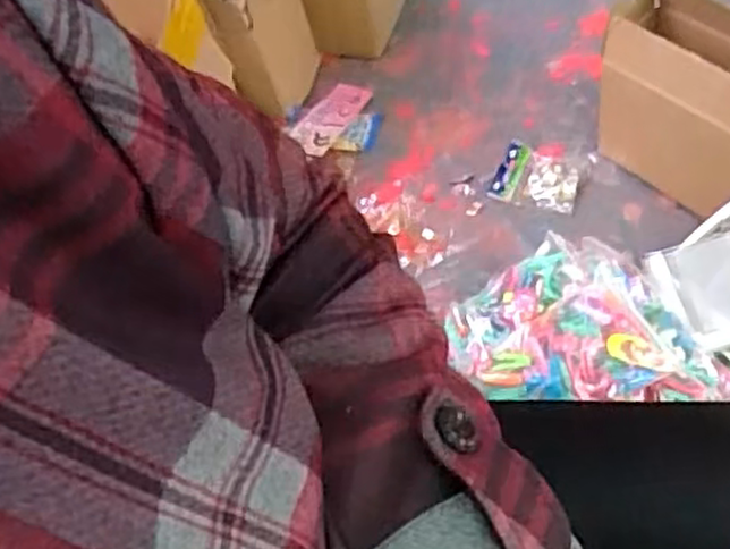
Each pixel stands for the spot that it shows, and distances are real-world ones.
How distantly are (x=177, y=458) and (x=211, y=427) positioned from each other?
1.1cm

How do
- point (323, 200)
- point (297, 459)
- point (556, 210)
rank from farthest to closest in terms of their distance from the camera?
point (556, 210) > point (323, 200) > point (297, 459)

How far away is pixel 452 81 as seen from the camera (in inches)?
47.00

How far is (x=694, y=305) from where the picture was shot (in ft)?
2.435

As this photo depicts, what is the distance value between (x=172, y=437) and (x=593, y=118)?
94.6 centimetres

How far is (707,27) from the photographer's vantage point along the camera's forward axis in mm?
873

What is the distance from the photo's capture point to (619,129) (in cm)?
98.7

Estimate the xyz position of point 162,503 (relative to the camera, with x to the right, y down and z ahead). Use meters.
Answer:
(-0.047, 0.055, 0.225)

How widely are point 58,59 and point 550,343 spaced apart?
49.9 cm

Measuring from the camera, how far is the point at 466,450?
0.285 metres

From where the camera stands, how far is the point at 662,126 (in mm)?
911

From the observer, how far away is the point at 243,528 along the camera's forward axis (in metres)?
0.240

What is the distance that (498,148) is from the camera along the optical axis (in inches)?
42.69

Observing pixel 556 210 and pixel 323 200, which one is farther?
pixel 556 210

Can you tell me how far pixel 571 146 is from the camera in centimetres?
104.4

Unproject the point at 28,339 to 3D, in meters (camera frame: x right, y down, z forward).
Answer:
(-0.070, 0.013, 0.200)

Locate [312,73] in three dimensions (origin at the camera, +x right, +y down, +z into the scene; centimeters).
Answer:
(-7.0, -28.9, 118.3)

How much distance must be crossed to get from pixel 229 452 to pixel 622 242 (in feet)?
2.568

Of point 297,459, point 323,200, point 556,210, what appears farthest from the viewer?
point 556,210

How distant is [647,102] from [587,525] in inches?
25.26

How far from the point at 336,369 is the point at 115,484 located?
0.102 m

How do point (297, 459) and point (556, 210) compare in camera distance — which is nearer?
point (297, 459)
